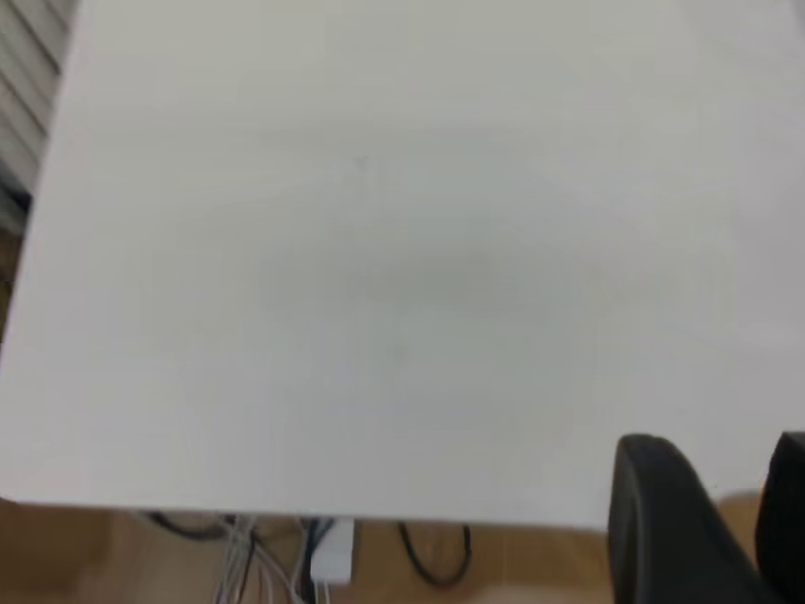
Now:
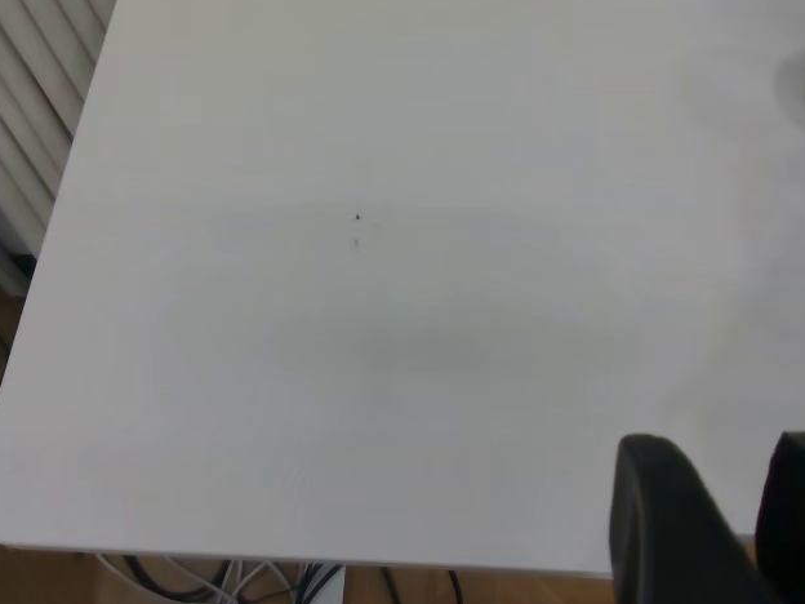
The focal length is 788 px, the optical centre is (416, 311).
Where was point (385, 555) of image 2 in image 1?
[391, 511]
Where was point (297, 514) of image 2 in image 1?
[302, 471]
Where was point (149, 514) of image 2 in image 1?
[154, 472]
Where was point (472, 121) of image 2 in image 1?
[478, 60]
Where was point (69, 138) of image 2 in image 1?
[60, 78]
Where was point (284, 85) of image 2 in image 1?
[280, 23]
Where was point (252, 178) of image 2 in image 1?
[248, 124]
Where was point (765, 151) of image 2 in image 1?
[785, 89]
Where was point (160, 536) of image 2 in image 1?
[166, 494]
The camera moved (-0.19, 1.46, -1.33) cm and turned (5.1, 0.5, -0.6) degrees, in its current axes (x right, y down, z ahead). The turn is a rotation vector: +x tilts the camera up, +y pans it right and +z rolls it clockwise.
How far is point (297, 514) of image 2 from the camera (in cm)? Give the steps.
Match in image 1: (302, 471)
Lens distortion: small
Corrected for the turn = (302, 471) rotated by (-5.1, -0.5, 0.6) degrees = (290, 545)
Shift in y = 545 - 514 = 31 px
Pixels from centre = 545 - 311 = 234 px
Depth = (focal length × move down - pixels from centre × move ahead) / shift = (788 × 1.46 - 234 × (-1.33)) / 31 = (1150.48 - (-311.22)) / 31 = 1461.7 / 31 = 47.2 cm
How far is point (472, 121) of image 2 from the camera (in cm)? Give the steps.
Match in image 1: (478, 60)
Lens distortion: small
Corrected for the turn = (478, 60) rotated by (-5.1, -0.5, 0.6) degrees = (472, 136)
Shift in y = 136 - 121 = 15 px
Pixels from centre = 136 - 311 = -175 px
Depth = (focal length × move down - pixels from centre × move ahead) / shift = (788 × 1.46 - (-175) × (-1.33)) / 15 = (1150.48 - 232.75) / 15 = 917.73 / 15 = 61.2 cm
